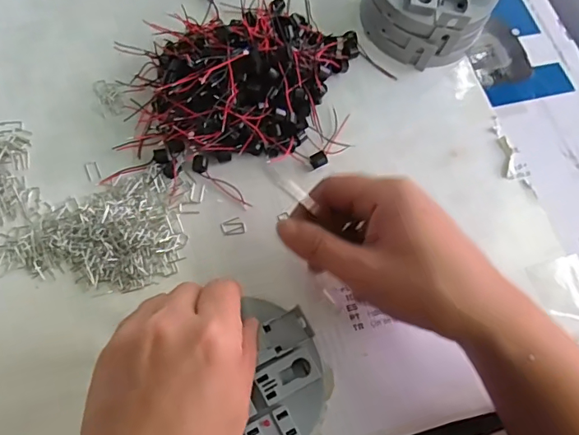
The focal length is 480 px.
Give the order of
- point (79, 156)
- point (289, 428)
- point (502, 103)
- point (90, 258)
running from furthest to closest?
point (502, 103) > point (79, 156) > point (90, 258) > point (289, 428)

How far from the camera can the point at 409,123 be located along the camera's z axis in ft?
1.341

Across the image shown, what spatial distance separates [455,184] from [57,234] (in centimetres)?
30.1

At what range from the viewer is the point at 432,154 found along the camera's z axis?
399 millimetres

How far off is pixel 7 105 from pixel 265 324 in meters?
0.266

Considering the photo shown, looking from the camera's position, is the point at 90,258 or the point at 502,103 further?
the point at 502,103

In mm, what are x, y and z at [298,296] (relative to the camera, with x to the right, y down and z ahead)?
(5, 56, 342)

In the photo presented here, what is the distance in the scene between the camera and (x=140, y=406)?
0.201 m

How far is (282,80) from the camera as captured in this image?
14.42 inches

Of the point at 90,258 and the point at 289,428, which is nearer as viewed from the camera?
the point at 289,428

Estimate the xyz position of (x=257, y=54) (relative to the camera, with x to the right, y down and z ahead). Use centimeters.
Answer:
(-2.5, -12.2, 36.3)

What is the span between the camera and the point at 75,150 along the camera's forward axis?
354 millimetres

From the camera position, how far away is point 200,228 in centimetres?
34.7

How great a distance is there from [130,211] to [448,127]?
0.265 m

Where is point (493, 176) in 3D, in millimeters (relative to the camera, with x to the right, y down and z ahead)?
(157, -32, 398)

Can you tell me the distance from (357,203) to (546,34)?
30.4 centimetres

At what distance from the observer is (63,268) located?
31.9 centimetres

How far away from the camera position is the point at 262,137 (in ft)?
1.199

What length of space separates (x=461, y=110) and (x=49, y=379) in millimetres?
378

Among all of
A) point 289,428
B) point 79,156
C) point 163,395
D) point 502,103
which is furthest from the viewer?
point 502,103

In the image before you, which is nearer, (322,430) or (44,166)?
(322,430)

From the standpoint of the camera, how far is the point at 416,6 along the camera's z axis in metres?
0.392

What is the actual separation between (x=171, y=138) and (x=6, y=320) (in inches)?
6.73
